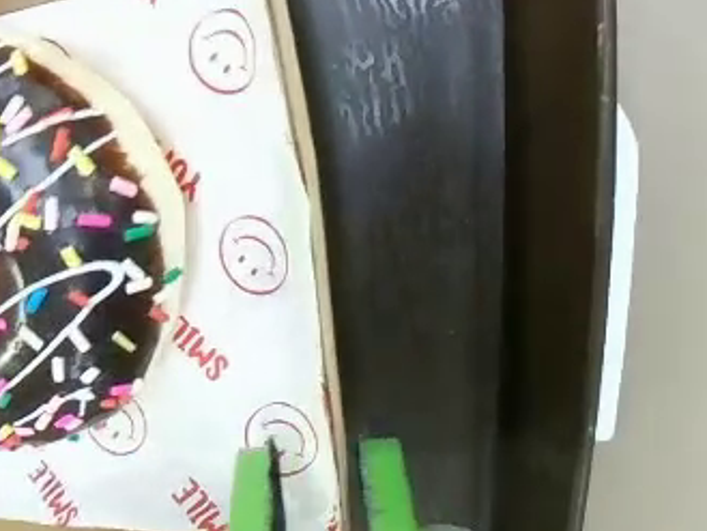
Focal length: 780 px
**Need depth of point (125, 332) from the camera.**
roughly 0.143 meters

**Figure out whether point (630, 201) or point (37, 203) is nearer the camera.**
point (37, 203)

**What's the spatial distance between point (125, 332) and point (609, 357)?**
roughly 0.284 meters

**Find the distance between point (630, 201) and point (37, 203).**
roughly 0.284 meters

